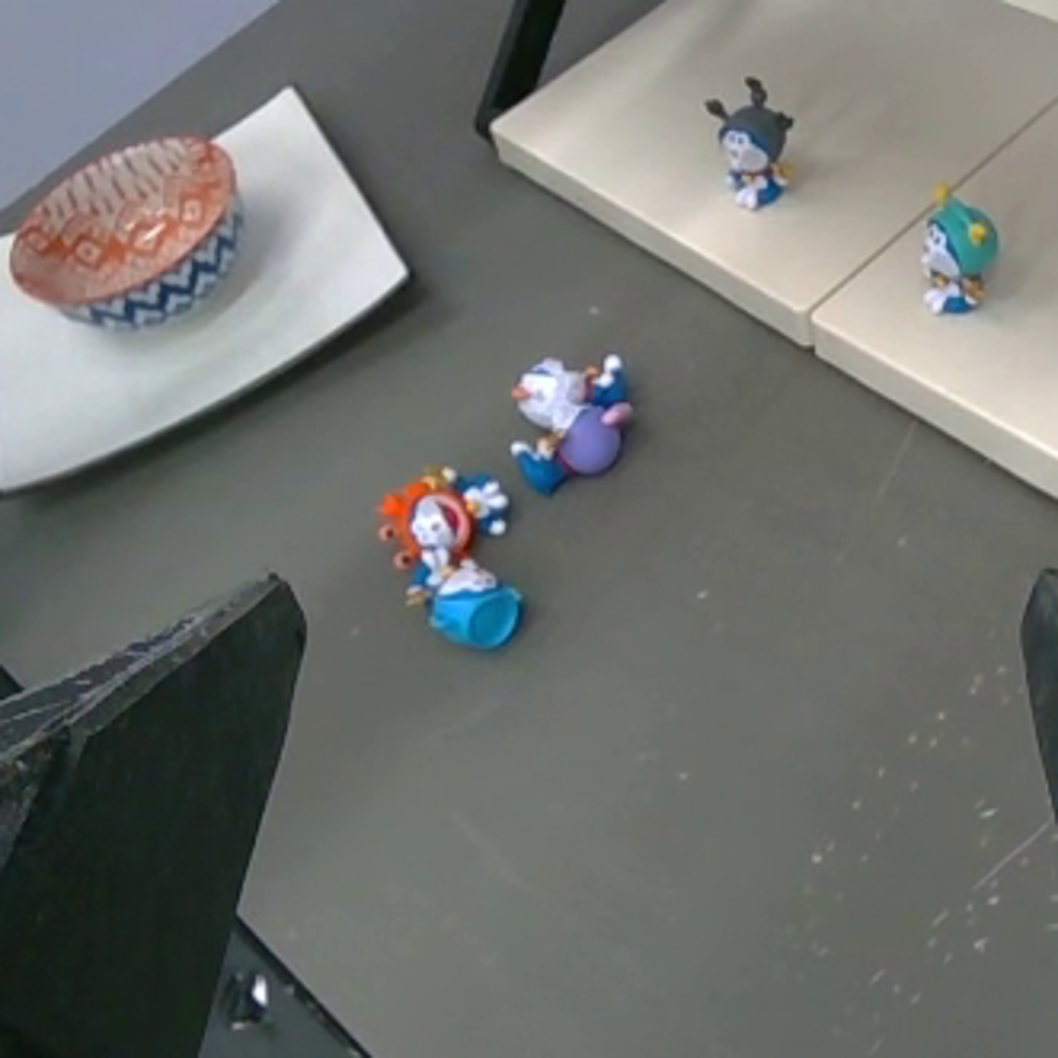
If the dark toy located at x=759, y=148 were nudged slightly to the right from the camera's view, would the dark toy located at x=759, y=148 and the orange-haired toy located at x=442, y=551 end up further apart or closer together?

further apart

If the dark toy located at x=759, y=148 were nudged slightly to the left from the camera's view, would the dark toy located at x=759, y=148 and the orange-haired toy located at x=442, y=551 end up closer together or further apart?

closer together

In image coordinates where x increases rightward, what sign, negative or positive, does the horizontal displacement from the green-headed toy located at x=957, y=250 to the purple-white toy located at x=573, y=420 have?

negative

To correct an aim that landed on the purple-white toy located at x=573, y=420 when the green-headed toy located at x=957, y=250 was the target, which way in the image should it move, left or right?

right

